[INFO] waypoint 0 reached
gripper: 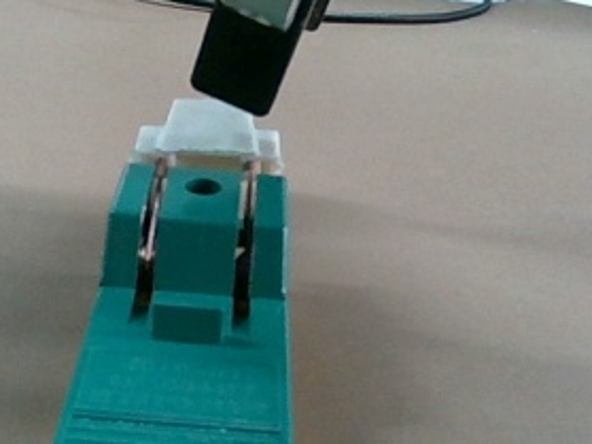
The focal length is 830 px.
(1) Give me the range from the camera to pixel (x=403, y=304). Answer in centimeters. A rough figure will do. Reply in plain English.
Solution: Close to 25 centimetres.
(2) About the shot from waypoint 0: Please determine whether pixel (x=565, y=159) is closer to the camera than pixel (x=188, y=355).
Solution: no
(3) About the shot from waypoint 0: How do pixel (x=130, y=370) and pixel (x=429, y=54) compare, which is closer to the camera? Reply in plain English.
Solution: Pixel (x=130, y=370), it seems.
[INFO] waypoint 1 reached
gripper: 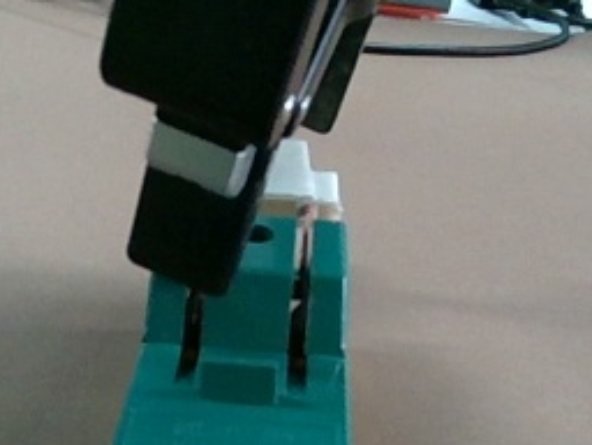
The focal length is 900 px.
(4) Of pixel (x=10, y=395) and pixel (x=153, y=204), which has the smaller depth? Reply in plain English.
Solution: The nearer one is pixel (x=153, y=204).
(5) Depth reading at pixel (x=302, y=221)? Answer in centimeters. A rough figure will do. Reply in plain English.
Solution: About 20 centimetres from the camera.
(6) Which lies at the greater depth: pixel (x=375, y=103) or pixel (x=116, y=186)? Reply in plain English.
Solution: Pixel (x=375, y=103).
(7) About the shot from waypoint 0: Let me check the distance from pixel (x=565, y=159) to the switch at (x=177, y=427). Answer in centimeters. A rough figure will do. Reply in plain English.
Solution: The distance is about 26 centimetres.
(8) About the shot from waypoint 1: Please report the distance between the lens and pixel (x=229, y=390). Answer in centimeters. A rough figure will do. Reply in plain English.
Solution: Maybe 17 centimetres.
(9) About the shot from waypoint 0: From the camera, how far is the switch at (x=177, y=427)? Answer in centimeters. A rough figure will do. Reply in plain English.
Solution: Depth: 15 centimetres.
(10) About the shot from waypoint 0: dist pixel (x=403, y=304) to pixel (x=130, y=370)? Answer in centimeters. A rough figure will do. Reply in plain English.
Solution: Estimated: 11 centimetres.
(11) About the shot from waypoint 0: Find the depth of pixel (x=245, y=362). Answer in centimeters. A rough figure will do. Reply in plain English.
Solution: It's 17 centimetres away.
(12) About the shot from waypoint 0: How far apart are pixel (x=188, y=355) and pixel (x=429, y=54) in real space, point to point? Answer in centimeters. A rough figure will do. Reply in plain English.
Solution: Roughly 35 centimetres.
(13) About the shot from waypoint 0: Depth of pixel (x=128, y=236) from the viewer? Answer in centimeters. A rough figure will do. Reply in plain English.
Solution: Maybe 18 centimetres.
